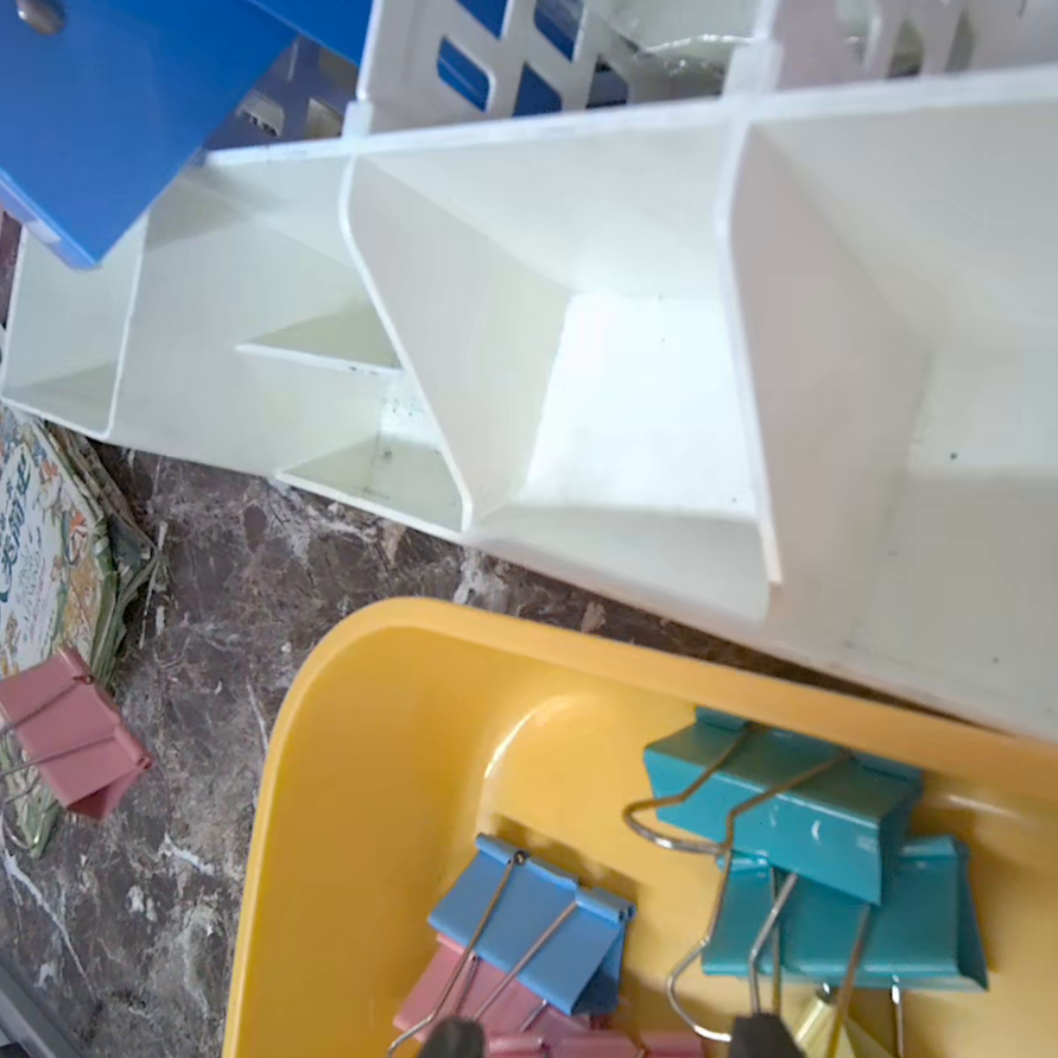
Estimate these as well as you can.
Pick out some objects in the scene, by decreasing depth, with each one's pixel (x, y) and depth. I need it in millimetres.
blue binder clip: [559, 937]; 196 mm
blue binder clip: [829, 815]; 149 mm
blue binder clip: [924, 932]; 145 mm

